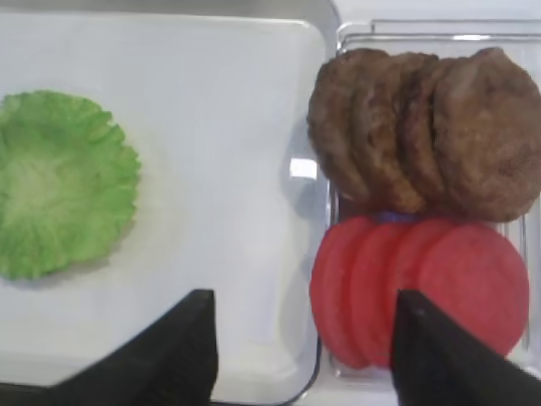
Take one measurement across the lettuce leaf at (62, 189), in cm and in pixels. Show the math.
Actual size ≈ 10.7 cm
Edge pixels: (62, 93), (62, 272)
Size in pixels = 272 − 93 = 179 px
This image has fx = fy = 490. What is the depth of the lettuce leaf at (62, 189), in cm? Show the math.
Distance = focal length × actual size / size in pixels = 490 × 10.7 / 179 = 29.3 cm
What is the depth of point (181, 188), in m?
0.311
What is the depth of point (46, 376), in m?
0.290
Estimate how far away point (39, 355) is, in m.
0.302
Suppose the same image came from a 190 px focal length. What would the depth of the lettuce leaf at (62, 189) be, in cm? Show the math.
Distance = focal length × actual size / size in pixels = 190 × 10.7 / 179 = 11.4 cm
